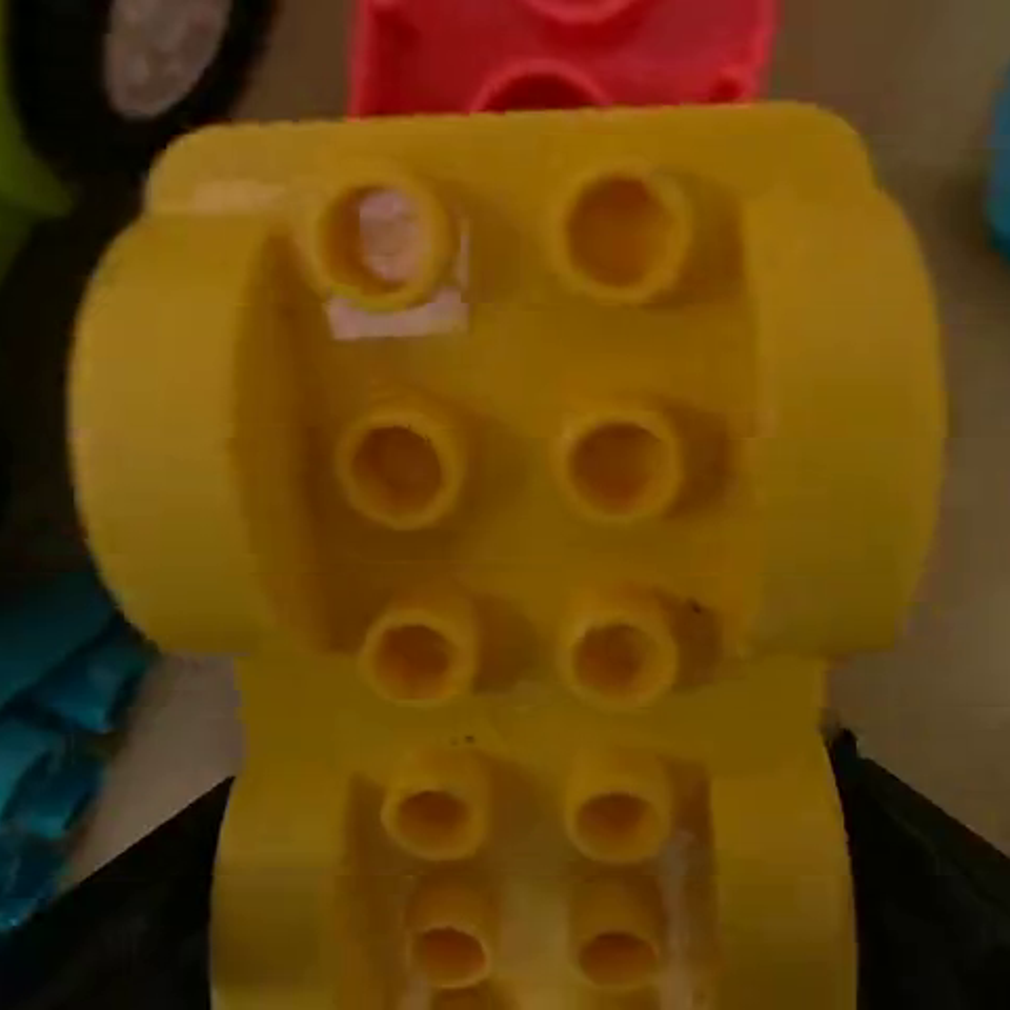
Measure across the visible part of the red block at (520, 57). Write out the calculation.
Real size ≈ 3.4 cm
Edge pixels: (350, 57), (769, 57)
Size in pixels = 769 - 350 = 419 px
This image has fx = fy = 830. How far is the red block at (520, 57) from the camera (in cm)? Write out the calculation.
Distance from the camera = focal length × real size / size in pixels = 830 × 3.4 / 419 = 6.7 cm
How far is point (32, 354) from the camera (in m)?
0.090
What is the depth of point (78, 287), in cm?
8.8
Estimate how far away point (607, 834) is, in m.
0.068
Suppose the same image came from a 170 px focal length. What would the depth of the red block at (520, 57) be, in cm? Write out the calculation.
Distance from the camera = focal length × real size / size in pixels = 170 × 3.4 / 419 = 1.4 cm
